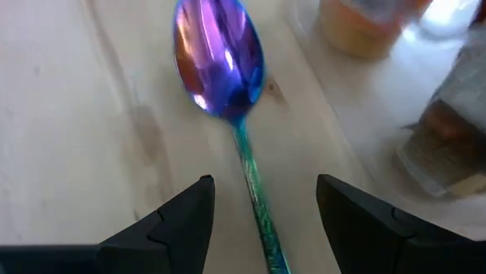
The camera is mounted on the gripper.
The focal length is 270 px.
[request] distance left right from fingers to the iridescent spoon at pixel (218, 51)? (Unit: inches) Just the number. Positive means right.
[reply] -0.9
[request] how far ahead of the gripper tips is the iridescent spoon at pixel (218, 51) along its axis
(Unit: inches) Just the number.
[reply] 0.9
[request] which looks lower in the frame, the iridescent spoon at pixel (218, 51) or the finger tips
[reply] the finger tips
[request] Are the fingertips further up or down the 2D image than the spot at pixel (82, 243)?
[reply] up
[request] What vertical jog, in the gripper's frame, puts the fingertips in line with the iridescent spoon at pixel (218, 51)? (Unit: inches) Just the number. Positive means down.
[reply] -2.1
